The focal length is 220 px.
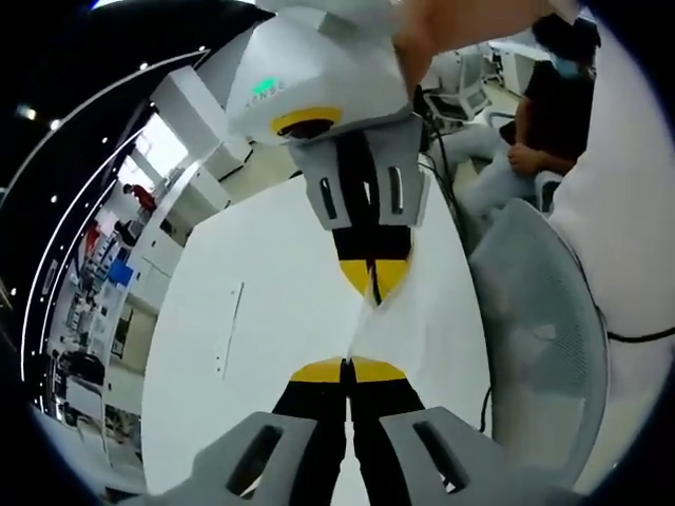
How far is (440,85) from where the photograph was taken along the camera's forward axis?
121.7 centimetres

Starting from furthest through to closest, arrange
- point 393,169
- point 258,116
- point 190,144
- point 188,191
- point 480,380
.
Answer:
point 190,144 > point 188,191 > point 480,380 > point 393,169 > point 258,116

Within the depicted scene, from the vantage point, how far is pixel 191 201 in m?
2.543

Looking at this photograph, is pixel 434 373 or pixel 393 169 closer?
pixel 393 169

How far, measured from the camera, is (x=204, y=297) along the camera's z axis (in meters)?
0.649

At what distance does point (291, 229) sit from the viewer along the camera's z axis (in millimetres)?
646

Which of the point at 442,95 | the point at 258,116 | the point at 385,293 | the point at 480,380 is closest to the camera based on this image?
the point at 258,116

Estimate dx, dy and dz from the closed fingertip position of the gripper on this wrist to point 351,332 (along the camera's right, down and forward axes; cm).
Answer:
(1.8, 9.7, 27.3)

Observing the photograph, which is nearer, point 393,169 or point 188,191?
point 393,169

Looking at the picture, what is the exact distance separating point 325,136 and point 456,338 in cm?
34.7

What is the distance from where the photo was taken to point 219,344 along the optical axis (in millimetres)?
504

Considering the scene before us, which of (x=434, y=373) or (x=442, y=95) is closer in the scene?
(x=434, y=373)

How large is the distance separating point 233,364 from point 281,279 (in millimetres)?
253

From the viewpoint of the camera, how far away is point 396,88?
66 millimetres

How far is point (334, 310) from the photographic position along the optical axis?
17.29 inches

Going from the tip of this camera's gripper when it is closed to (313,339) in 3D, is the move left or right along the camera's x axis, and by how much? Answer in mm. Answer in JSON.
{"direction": "left", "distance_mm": 57}

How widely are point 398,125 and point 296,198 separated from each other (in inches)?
26.49

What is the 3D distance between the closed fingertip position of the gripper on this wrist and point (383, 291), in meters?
0.045

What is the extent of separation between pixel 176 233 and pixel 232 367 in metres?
3.462

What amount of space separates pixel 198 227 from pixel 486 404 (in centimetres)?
134.4

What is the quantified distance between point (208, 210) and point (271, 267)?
2.798m

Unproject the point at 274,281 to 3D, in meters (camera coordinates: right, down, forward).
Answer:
(-0.177, 0.074, 0.552)

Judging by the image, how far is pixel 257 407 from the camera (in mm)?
365

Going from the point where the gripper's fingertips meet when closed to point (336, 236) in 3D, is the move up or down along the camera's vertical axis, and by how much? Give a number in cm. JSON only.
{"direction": "up", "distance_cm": 6.1}

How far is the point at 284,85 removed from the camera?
0.054 metres

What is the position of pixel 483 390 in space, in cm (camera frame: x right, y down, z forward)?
(21.6, 21.1, 24.5)

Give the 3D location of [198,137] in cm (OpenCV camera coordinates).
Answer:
(-273.4, -218.6, 314.7)
